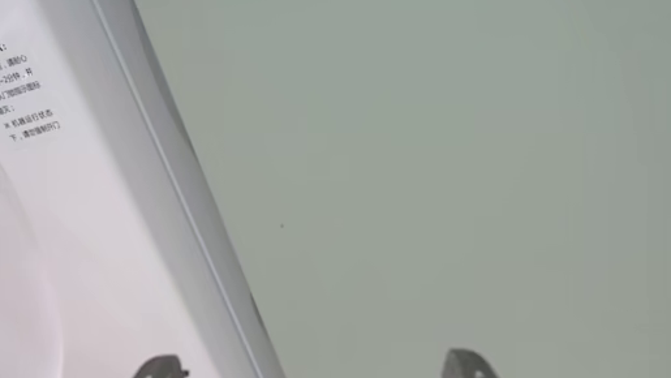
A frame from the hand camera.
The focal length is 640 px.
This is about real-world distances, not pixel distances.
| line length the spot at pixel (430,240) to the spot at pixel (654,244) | 11.6 cm |
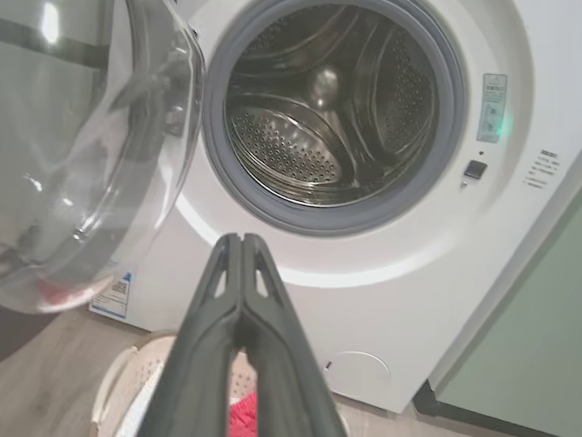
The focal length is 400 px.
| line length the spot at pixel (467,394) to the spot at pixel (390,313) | 22.1 cm |
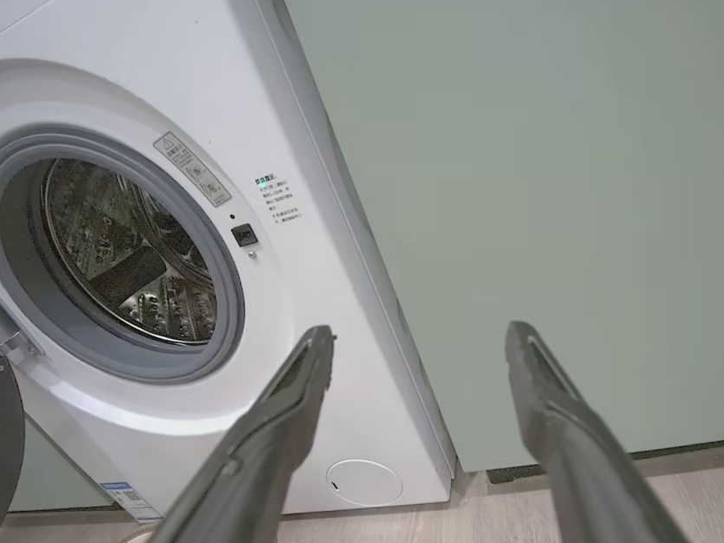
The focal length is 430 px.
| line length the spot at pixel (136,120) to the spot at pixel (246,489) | 44.8 cm |
